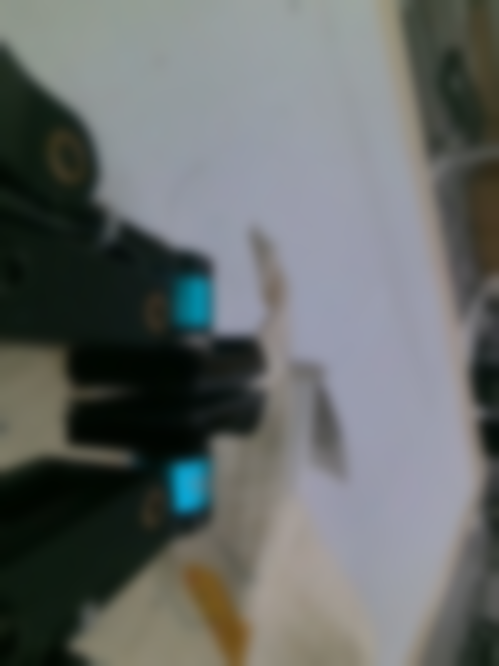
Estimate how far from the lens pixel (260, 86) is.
Approx. 22.5 cm.

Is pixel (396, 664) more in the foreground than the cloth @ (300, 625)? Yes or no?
No.

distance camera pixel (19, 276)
Approx. 4.8 cm.

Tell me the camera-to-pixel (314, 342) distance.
Approx. 27.5 cm.

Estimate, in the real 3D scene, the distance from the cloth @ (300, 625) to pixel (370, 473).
Approx. 16.2 cm.

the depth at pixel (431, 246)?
Approx. 38.9 cm.

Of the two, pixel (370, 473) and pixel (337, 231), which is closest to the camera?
Pixel (337, 231).

